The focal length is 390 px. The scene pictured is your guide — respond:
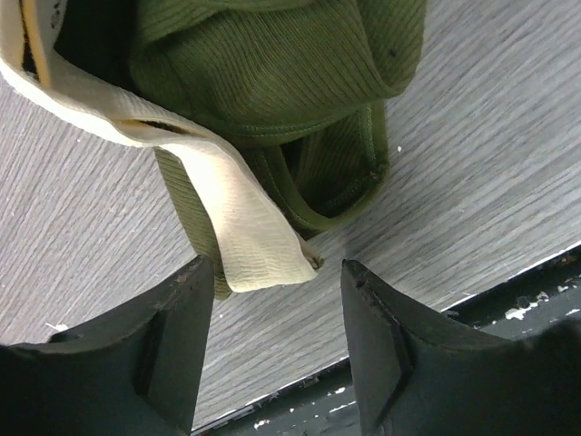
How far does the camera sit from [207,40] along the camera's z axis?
0.106m

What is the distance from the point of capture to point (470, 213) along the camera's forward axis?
13.1cm

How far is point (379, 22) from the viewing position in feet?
0.320

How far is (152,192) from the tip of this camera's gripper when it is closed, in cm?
7.2

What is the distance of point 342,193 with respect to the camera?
132mm

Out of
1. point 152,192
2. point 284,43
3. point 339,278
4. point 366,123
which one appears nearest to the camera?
point 284,43

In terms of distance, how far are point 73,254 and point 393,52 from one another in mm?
198

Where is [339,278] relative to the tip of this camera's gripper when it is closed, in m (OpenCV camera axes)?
(0.025, 0.005, 0.009)

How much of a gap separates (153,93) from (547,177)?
121mm

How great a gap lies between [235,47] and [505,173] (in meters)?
0.089

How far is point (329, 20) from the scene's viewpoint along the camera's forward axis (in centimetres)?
9.1

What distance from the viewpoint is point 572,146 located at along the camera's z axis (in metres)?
0.114

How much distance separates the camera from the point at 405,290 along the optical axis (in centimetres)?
14.9

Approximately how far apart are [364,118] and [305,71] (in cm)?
3.4

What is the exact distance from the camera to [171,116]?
9.5 cm

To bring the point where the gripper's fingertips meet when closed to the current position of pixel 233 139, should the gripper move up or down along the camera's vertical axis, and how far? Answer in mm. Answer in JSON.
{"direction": "up", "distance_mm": 41}

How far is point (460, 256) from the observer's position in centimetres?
13.7

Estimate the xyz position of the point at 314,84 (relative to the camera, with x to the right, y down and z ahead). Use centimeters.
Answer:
(0.6, -3.3, 9.7)

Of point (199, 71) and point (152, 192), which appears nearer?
point (199, 71)

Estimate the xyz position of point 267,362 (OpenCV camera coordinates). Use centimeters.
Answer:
(-1.1, 7.0, 18.9)

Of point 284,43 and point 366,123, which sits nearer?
point 284,43

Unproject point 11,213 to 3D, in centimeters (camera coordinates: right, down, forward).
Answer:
(-16.4, -0.3, 22.4)

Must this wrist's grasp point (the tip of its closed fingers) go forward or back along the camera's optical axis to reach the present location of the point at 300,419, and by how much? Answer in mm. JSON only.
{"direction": "forward", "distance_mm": 45}

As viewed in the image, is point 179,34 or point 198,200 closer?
point 179,34

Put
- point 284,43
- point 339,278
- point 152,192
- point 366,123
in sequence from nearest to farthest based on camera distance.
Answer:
1. point 284,43
2. point 366,123
3. point 339,278
4. point 152,192

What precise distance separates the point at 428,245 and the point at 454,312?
0.028 m

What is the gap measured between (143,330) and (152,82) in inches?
2.93
